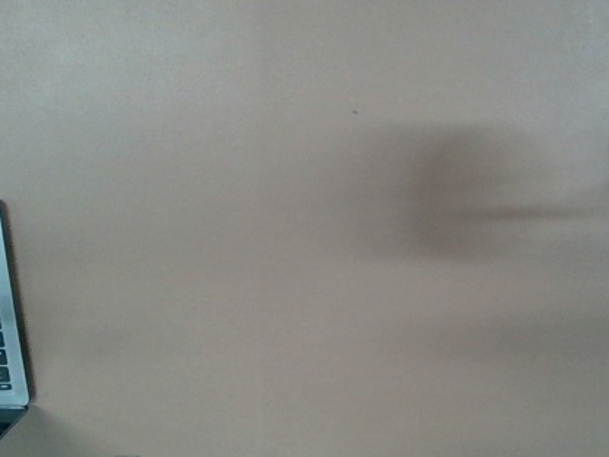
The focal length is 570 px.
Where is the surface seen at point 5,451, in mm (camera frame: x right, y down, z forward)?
(-312, 234, 598)

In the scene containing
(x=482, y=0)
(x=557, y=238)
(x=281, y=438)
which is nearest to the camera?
(x=482, y=0)

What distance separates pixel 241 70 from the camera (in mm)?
514

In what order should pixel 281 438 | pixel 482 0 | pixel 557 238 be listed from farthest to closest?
pixel 281 438, pixel 557 238, pixel 482 0

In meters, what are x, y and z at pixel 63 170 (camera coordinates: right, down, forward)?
(-0.219, -0.052, 0.538)

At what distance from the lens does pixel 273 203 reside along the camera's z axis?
53.3cm

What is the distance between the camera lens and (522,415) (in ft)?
1.834

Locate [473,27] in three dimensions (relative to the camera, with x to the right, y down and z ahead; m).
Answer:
(0.149, -0.176, 0.495)

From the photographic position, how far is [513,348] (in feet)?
1.793

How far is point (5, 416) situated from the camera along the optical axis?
0.566 meters

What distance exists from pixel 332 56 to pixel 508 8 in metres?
0.159

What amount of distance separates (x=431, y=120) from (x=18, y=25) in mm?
369

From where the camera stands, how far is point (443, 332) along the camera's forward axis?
54.7 centimetres

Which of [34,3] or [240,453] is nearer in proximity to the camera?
[34,3]

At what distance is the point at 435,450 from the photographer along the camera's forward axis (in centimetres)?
57.1

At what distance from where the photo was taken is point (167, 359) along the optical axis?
56.8 cm

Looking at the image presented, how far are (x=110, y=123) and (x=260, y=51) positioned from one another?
0.492 feet

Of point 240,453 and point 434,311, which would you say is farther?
point 240,453

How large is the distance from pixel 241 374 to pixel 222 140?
0.754 ft

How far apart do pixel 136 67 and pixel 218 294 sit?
0.217 meters

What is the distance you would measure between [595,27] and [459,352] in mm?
324

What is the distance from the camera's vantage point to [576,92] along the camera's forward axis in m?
0.500

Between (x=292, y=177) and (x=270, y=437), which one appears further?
(x=270, y=437)
